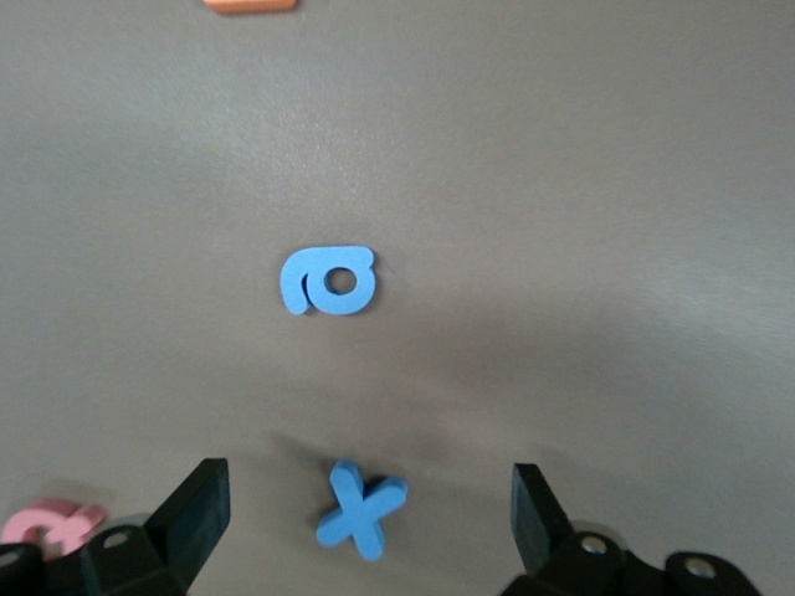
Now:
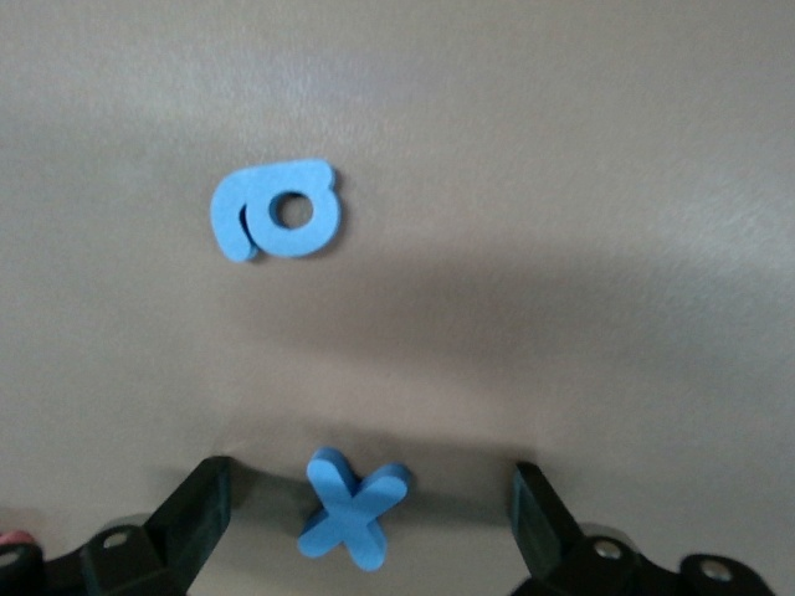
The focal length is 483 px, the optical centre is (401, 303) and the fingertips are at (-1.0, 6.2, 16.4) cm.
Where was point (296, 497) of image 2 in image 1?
[319, 497]
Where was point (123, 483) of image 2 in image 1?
[182, 474]
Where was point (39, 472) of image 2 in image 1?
[117, 459]
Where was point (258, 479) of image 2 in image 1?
[289, 481]
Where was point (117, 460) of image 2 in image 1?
[180, 455]
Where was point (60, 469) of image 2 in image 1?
[134, 459]
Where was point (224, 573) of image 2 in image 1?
[251, 553]
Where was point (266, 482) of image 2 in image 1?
[295, 483]
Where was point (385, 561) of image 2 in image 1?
[384, 553]
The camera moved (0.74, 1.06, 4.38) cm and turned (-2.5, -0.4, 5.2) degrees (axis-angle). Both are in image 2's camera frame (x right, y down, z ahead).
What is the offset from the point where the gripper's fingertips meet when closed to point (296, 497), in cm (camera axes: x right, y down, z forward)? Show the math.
Match in image 1: (319, 497)
Lens distortion: small
Corrected for the turn = (319, 497) rotated by (2.5, 0.4, -5.2) degrees = (340, 479)
Disparity in x = 340 − 296 = 44 px
Pixels from centre = 340 − 401 = -61 px
Depth = (focal length × move right − pixels from centre × move ahead) ÷ disparity = (483 × 0.74 − (-61) × 4.38) ÷ 44 = (357.42 − (-267.18)) ÷ 44 = 624.6 ÷ 44 = 14.2 cm
Right of the camera = (x − centre x) × depth ÷ focal length = (296 − 401) × 14.2 ÷ 483 = -3.1 cm
Down from the camera = (y − centre y) × depth ÷ focal length = (497 − 303) × 14.2 ÷ 483 = 5.7 cm
Offset = (right, down, depth) − fingertips = (-3.1, 5.7, 14.2) − (-1.0, 6.2, 16.4) = (-2.1, -0.5, -2.2) cm
If I closed now, would that point be between the fingertips? maybe
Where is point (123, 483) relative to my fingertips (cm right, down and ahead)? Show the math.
Match in image 1: (182, 474)
Lens distortion: small
Corrected for the turn = (182, 474) rotated by (2.5, 0.4, -5.2) degrees = (204, 469)
Disparity in x = 204 − 123 = 81 px
Pixels from centre = 204 − 401 = -197 px
Depth = (focal length × move right − pixels from centre × move ahead) ÷ disparity = (483 × 0.74 − (-197) × 4.38) ÷ 81 = (357.42 − (-862.86)) ÷ 81 = 1220.28 ÷ 81 = 15.1 cm
Right of the camera = (x − centre x) × depth ÷ focal length = (123 − 401) × 15.1 ÷ 483 = -8.7 cm
Down from the camera = (y − centre y) × depth ÷ focal length = (483 − 303) × 15.1 ÷ 483 = 5.6 cm
Offset = (right, down, depth) − fingertips = (-8.7, 5.6, 15.1) − (-1.0, 6.2, 16.4) = (-7.7, -0.6, -1.3) cm
If I closed now, would that point be between the fingertips? no
